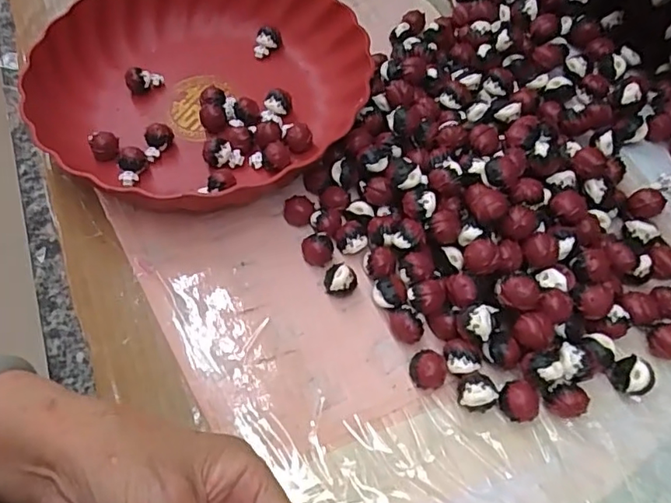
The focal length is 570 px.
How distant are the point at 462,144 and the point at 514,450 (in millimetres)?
183

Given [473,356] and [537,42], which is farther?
[537,42]

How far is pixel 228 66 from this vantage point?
47.4 cm

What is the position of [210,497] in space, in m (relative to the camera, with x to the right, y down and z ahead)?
(-0.053, 0.102, 0.238)

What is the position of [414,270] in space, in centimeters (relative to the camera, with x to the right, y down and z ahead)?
(4.4, 1.0, 33.1)

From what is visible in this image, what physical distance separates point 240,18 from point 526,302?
34.3 centimetres

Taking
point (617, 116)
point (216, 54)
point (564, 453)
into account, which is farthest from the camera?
point (216, 54)

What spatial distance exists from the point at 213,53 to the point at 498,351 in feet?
1.11

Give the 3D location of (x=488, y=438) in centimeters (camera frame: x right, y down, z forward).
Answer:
(7.9, 9.7, 31.4)

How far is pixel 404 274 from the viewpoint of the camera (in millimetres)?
339

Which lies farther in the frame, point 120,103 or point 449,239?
point 120,103

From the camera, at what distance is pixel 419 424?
31.6 centimetres

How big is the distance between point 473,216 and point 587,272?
0.07 metres

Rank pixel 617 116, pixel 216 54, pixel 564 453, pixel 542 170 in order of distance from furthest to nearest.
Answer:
pixel 216 54 → pixel 617 116 → pixel 542 170 → pixel 564 453

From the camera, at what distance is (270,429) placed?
0.31 m

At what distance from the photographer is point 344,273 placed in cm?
34.0

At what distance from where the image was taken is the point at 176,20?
1.560ft

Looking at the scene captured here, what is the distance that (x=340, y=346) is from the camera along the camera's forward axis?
33.6cm

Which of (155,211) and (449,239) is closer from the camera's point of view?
(449,239)

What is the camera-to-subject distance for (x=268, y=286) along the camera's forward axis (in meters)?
0.35

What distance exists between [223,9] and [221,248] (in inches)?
9.71

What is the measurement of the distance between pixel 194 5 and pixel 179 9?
0.01m

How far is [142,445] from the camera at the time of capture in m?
0.23
